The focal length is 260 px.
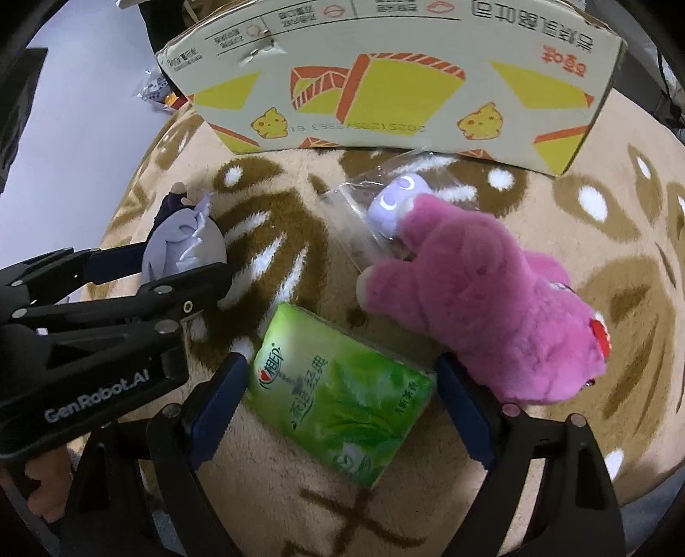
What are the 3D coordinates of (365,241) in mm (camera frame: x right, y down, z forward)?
(13, -23, 140)

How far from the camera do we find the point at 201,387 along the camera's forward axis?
3.18 inches

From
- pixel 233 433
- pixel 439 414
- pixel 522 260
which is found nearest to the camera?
pixel 522 260

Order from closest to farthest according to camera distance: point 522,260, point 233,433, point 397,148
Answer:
point 522,260 → point 233,433 → point 397,148

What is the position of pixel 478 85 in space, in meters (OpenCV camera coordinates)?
(0.064, -0.092, 0.084)

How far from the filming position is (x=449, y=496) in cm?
9.2

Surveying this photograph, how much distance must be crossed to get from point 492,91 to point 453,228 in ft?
0.250

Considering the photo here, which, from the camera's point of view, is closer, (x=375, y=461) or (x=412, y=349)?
(x=375, y=461)

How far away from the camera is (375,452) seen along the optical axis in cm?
8.4

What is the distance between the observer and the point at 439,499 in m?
0.093

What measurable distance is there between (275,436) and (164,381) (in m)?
0.087

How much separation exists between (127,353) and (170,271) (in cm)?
6.5

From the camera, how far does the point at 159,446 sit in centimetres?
5.0

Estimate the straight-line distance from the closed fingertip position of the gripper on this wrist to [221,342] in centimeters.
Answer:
7.7

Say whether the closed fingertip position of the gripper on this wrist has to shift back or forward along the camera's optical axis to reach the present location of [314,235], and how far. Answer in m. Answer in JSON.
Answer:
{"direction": "forward", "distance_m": 0.021}

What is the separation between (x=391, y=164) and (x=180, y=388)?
20.3 cm

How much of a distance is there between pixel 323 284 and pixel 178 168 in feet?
0.698

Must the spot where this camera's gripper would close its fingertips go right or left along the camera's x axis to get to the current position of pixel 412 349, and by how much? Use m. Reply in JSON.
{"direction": "right", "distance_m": 0.033}

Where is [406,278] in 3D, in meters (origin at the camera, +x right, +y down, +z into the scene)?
(0.025, -0.002, 0.101)

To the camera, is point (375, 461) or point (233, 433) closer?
point (375, 461)

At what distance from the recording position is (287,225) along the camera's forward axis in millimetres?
156

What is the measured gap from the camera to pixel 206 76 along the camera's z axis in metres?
0.103

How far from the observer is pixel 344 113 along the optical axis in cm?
12.7

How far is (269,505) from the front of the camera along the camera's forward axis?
0.368 ft

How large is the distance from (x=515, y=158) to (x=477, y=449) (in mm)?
152

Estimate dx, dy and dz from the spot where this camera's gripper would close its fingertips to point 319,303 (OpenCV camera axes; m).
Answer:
(-0.013, -0.026, 0.010)

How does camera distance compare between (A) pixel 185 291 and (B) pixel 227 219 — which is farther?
(B) pixel 227 219
